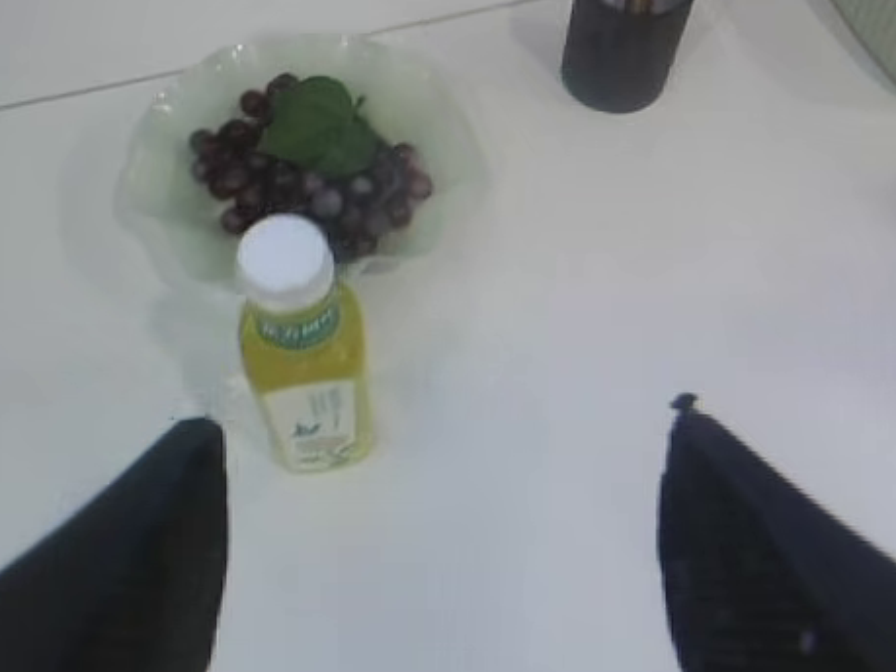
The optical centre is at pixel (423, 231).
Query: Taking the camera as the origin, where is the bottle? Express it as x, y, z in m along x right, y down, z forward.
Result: (-0.056, 0.056, 0.448)
